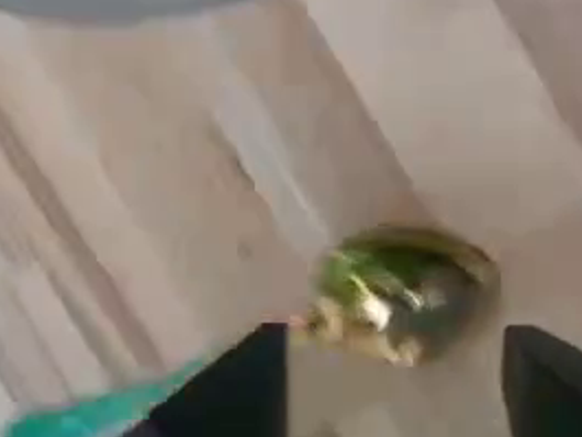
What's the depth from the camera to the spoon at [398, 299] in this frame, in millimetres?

203

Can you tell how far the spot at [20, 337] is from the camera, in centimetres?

28.0

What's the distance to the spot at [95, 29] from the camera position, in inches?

9.8

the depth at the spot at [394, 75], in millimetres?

210

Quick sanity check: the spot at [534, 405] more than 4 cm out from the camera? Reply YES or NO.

YES

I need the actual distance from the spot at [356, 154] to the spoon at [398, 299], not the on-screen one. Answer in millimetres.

46

